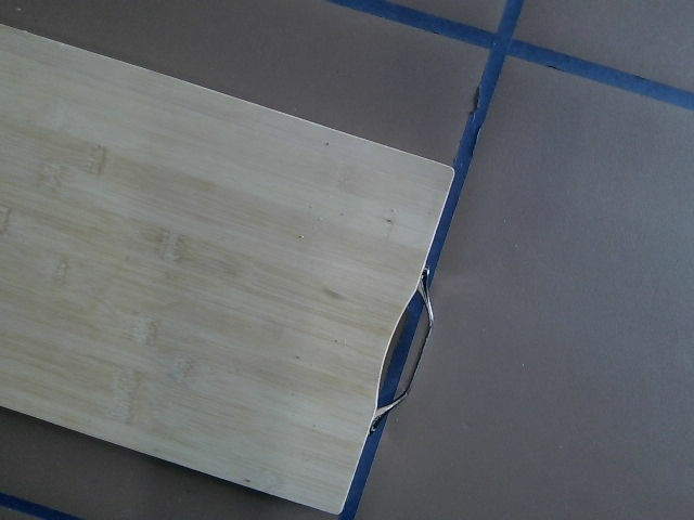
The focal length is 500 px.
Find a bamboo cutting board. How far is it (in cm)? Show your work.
Position in the image: (213, 254)
Endpoints: (116, 442), (228, 96)
Apparent size = sqrt((228 - 116)**2 + (442 - 96)**2) = 364 px
Actual size ~ 24.0 cm
Depth = focal length * actual size / apparent size = 500 * 24.0 / 364 = 33.0 cm
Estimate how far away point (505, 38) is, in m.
0.319
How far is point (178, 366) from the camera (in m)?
0.329
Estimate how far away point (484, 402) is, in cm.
33.7
